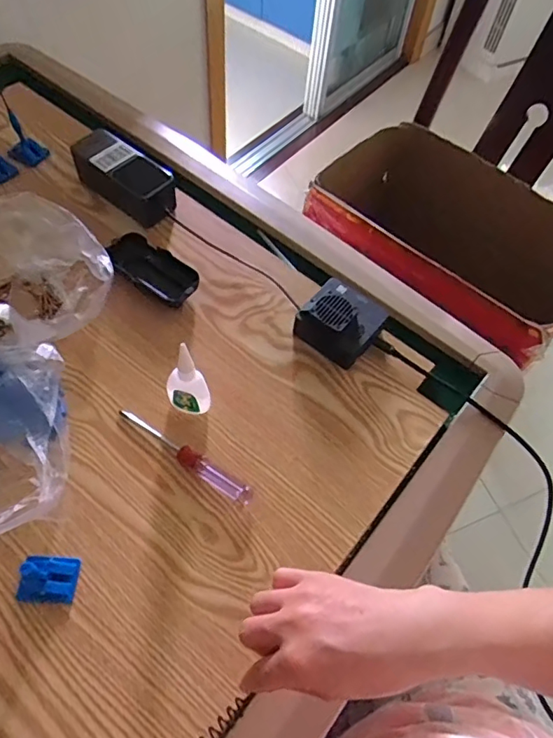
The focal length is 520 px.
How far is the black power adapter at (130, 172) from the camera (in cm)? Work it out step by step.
Opposite edges: (75, 142), (173, 212)
Real span across the view ≈ 15.0 cm
Span in the image = √((173 - 75)² + (212 - 142)²) = 120 px
Depth = focal length × real span / span in the image = 520 × 15.0 / 120 = 65.0 cm
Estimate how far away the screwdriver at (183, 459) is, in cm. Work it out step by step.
Opposite edges: (119, 410), (248, 500)
Real span across the view ≈ 14.6 cm
Span in the image = √((248 - 119)² + (500 - 410)²) = 157 px
Depth = focal length × real span / span in the image = 520 × 14.6 / 157 = 48.4 cm
